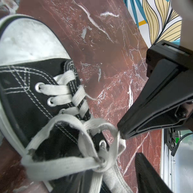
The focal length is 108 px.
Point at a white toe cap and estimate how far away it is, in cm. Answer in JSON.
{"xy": [26, 40], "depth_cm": 10.4}
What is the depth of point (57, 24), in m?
0.184
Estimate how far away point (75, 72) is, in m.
0.143
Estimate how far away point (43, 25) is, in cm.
12.2
